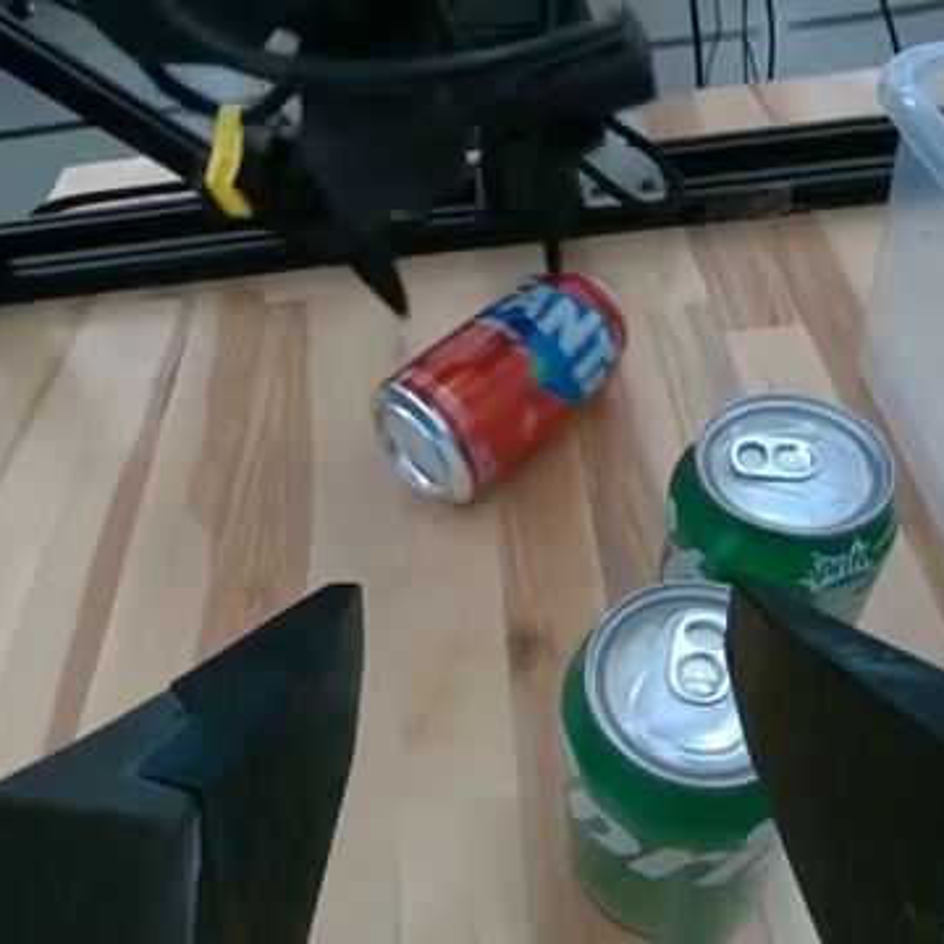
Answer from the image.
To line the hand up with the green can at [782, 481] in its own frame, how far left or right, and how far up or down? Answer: 7.9 cm right, 2.9 cm down
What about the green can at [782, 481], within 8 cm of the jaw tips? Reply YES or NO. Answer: NO
